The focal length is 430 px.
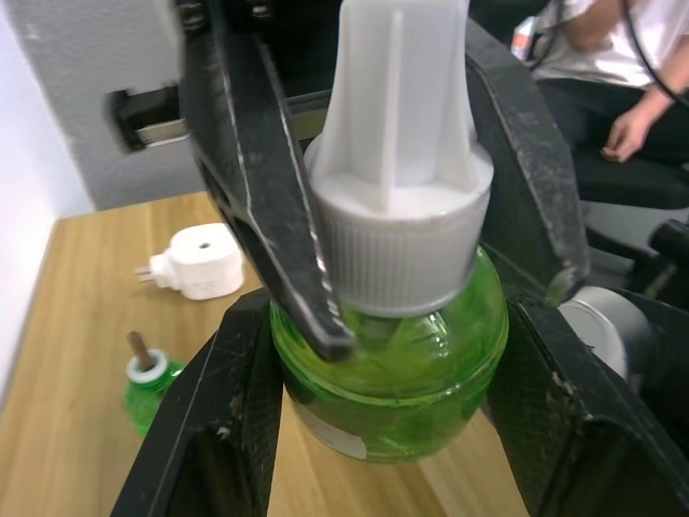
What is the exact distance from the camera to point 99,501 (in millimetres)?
225

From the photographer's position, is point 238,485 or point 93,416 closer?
point 238,485

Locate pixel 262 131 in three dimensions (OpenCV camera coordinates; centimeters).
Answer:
(-1.2, -1.8, 6.0)

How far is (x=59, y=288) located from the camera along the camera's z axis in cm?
36.0

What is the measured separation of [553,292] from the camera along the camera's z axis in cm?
6.1

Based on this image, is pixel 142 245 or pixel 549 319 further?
pixel 142 245

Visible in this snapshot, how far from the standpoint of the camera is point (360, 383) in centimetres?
6.2

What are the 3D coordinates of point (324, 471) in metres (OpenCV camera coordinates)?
(-0.011, 0.119, 0.235)

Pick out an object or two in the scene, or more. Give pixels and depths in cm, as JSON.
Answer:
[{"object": "brown wick", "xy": [140, 350], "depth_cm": 22.6}, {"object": "white ribbed cap", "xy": [393, 270], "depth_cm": 5.5}]

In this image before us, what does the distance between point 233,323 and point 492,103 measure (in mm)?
55

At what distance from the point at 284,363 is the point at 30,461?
26.6 centimetres

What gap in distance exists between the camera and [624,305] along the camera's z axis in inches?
11.15

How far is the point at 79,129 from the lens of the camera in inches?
20.55

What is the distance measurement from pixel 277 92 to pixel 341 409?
49mm

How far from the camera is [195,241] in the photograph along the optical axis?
0.338 m

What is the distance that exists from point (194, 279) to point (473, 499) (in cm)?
24.0

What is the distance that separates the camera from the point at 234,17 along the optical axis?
73mm

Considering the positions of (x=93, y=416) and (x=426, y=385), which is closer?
(x=426, y=385)
